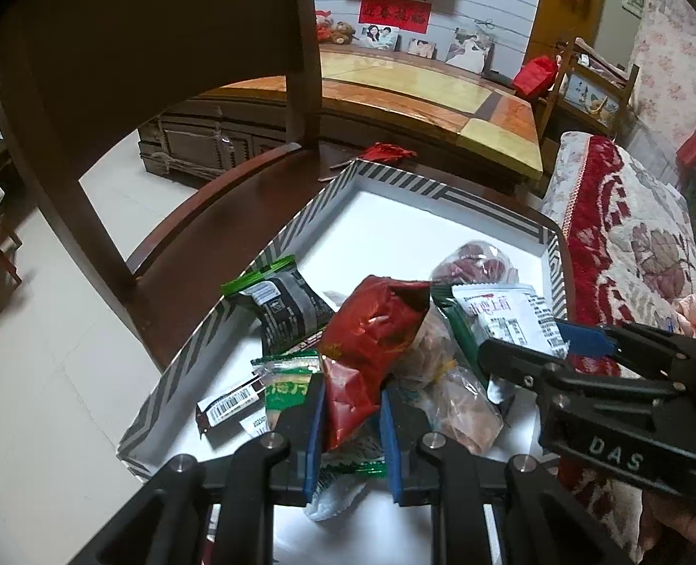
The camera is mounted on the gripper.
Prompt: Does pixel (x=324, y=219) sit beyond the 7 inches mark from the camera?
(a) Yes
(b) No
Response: a

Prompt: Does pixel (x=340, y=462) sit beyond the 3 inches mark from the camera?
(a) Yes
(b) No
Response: a

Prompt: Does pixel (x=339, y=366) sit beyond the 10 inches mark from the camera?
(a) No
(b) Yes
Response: a

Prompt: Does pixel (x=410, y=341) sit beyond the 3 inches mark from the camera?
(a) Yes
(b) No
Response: a

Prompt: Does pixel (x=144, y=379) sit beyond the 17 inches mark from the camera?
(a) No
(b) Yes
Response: b

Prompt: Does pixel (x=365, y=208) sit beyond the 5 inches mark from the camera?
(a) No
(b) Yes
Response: b

